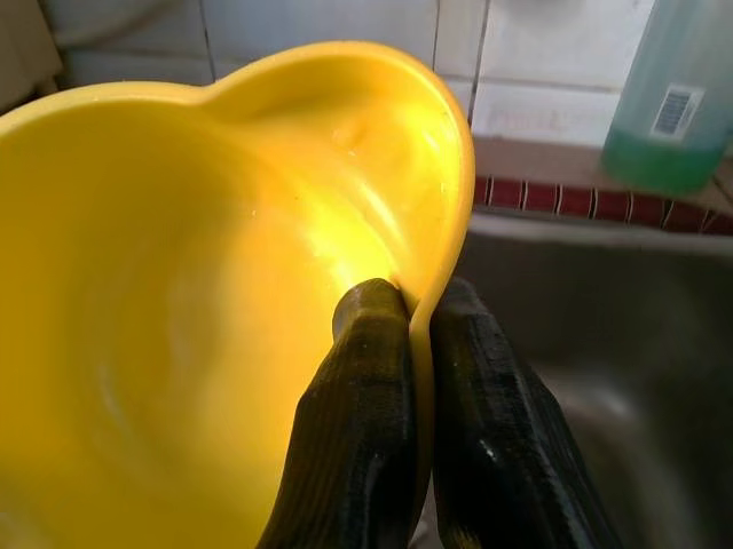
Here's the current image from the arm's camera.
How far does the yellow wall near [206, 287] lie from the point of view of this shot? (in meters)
0.124
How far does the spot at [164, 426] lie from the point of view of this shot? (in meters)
0.119
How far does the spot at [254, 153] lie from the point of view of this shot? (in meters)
0.108
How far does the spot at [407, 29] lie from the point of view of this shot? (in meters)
0.306
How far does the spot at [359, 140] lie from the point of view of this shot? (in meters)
0.100
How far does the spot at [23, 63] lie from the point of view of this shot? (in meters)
0.315
